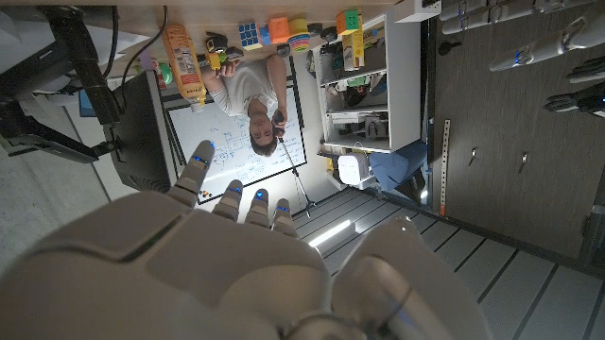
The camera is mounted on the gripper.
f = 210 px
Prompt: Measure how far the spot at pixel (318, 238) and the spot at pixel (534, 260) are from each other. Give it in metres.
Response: 1.59 m

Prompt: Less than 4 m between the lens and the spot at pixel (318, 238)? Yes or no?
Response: yes

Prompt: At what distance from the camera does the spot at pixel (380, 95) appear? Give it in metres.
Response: 1.85 m

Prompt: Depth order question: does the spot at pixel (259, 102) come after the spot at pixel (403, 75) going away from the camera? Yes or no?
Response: no

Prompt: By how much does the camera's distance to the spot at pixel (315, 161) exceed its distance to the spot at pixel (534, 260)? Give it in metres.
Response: 1.04 m

